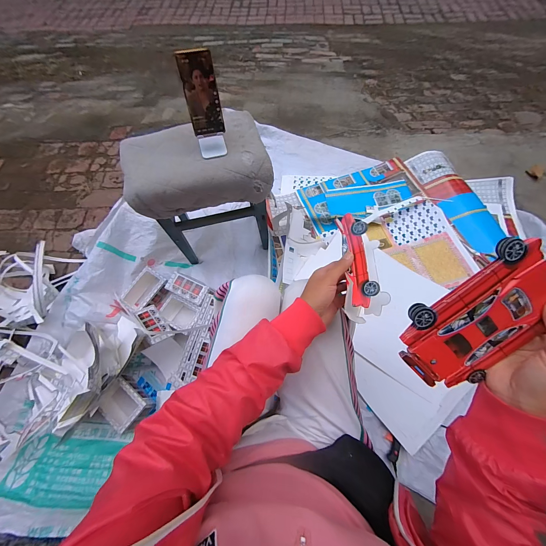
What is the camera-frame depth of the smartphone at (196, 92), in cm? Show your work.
Edges: (191, 49), (210, 135)
Actual size parallel to the image plane ≈ 20.1 cm
Size in pixels = sqrt((210 - 191)^2 + (135 - 49)^2) = 88 px
Focal length ≈ 250 px
Depth = focal length * actual size / size in pixels = 250 * 20.1 / 88 = 57.1 cm
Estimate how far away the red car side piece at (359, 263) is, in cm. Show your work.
Edges: (349, 213), (368, 308)
Actual size parallel to the image plane ≈ 14.4 cm
Size in pixels = sqrt((368 - 349)^2 + (308 - 213)^2) = 97 px
Depth = focal length * actual size / size in pixels = 250 * 14.4 / 97 = 37.1 cm
